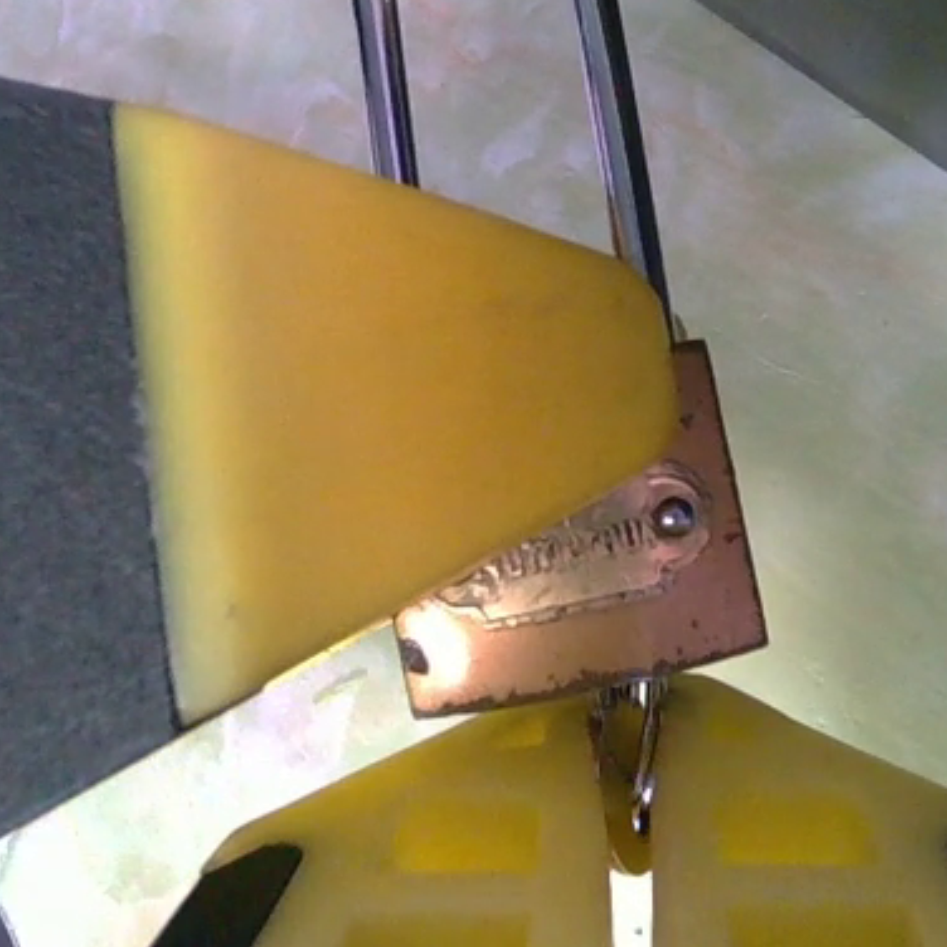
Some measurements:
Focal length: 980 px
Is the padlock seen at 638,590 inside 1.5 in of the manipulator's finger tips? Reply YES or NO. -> YES
